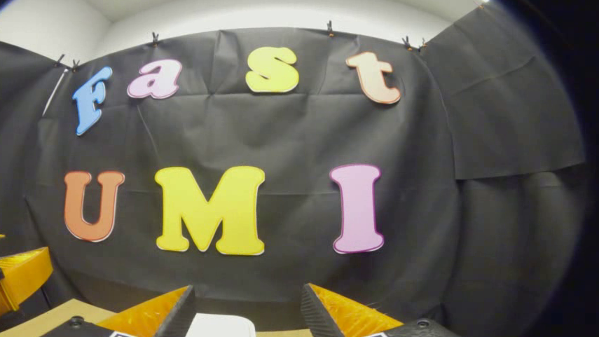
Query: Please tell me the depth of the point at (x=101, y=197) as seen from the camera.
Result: 55.4 cm
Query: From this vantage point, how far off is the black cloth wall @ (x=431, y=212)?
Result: 66.7 cm
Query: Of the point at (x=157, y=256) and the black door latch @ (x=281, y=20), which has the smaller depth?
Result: not in this picture
